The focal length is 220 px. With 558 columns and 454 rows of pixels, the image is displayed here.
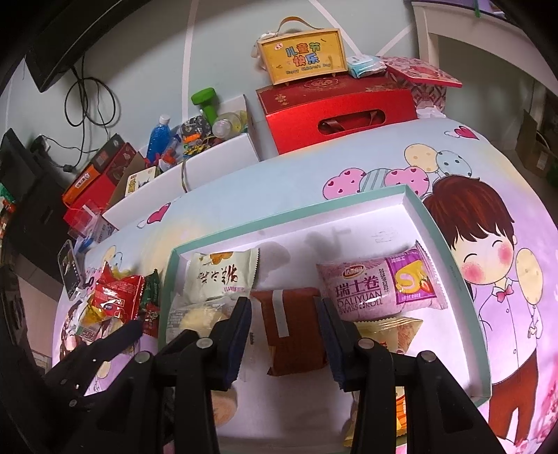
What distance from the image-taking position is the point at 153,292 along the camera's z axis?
0.24m

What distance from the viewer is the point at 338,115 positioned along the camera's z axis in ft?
1.16

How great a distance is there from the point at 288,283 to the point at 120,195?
1.824ft

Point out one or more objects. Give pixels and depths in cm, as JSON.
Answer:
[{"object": "brown packet", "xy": [289, 328], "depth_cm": 16.0}, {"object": "pink Swiss roll", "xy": [377, 290], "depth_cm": 14.6}, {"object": "tray", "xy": [302, 216], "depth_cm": 23.1}, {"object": "white-green packet", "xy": [219, 275], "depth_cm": 21.4}]

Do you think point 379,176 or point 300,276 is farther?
point 379,176

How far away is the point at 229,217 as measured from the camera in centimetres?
28.8

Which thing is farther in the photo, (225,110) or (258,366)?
(225,110)

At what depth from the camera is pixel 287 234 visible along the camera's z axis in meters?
0.24

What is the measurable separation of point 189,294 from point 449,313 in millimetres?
266

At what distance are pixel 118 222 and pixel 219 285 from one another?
16.19 inches

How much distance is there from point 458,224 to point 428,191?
58 millimetres

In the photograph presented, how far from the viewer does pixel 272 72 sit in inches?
15.59

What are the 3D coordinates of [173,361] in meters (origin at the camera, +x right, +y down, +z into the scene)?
(-0.045, 0.047, 0.070)

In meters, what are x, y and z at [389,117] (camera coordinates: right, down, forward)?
(0.224, -0.272, 0.351)

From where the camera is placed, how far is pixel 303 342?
0.496 ft

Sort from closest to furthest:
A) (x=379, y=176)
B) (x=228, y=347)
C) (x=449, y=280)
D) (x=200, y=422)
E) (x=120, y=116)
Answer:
1. (x=200, y=422)
2. (x=228, y=347)
3. (x=449, y=280)
4. (x=379, y=176)
5. (x=120, y=116)

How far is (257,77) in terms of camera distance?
471mm

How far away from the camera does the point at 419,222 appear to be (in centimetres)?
19.3
